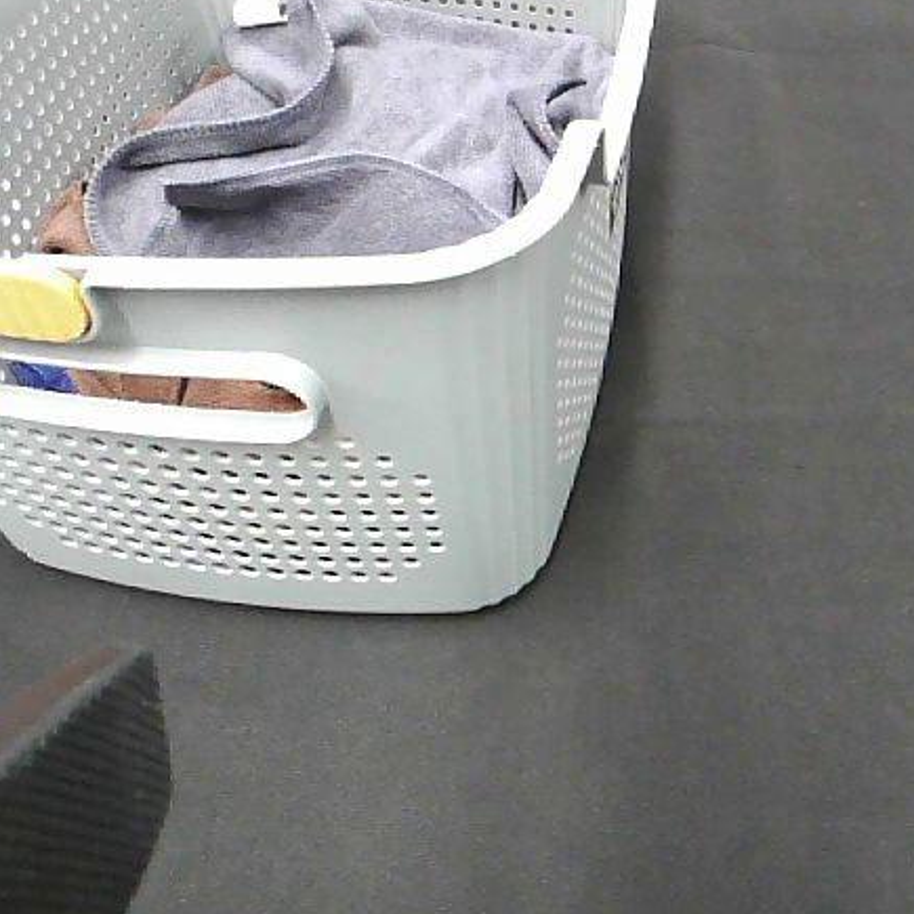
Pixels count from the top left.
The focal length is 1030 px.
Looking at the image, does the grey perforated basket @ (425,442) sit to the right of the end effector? no
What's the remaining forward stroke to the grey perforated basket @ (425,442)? I'd say 19.6 cm.
